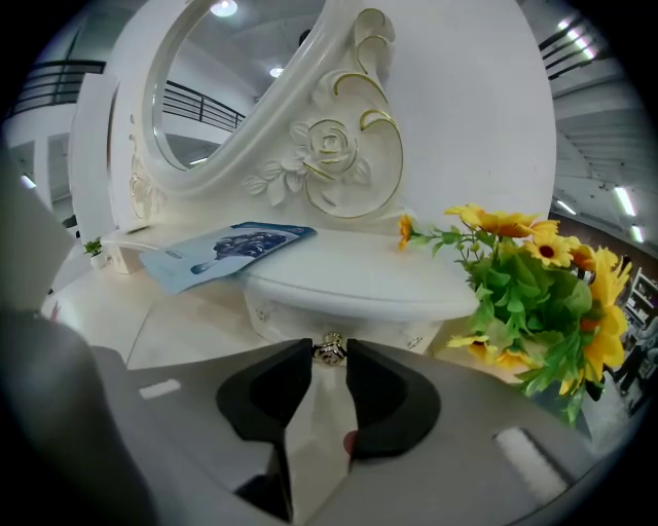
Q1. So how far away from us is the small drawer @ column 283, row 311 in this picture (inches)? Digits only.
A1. 4.7

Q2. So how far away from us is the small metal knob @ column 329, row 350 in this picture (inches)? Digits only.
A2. 4.1

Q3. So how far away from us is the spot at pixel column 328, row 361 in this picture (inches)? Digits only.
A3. 4.0

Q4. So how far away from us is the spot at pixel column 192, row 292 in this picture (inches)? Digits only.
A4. 7.7

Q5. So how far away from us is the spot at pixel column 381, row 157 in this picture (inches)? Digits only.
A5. 5.9

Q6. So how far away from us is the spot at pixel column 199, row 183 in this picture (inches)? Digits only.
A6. 7.4

